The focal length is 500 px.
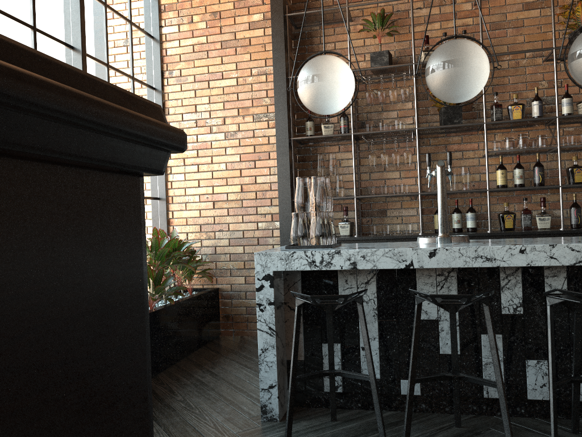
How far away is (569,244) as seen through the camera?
2.34 metres

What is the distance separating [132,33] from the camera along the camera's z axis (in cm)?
455

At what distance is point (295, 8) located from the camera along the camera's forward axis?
5037 mm

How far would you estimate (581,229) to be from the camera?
13.1 feet

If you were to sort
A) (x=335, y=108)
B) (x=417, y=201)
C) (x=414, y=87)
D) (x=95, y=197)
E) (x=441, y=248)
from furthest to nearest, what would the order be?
(x=417, y=201) > (x=414, y=87) > (x=335, y=108) > (x=441, y=248) > (x=95, y=197)

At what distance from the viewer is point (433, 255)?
2.48 meters

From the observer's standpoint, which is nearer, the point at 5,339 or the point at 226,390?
the point at 5,339

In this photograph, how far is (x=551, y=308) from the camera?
7.26ft

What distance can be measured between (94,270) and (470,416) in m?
2.72

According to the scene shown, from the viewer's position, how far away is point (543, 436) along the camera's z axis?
2370mm

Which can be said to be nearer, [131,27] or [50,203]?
[50,203]

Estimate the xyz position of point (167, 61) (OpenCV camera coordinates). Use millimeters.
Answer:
(-1209, -1537, 4931)

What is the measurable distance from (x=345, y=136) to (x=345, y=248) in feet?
7.21

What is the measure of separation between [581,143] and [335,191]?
6.88ft

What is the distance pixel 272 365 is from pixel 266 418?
0.29 meters

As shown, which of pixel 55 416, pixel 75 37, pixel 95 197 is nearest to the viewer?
pixel 55 416

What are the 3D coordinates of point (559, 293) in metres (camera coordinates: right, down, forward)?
(1.36, 0.38, 2.55)

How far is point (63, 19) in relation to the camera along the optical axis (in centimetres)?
366

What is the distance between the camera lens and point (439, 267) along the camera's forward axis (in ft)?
8.12

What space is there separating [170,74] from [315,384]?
339 cm

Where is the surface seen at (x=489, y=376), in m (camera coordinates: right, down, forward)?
(1.03, 0.82, 2.62)

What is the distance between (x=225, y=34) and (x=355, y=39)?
4.11 feet
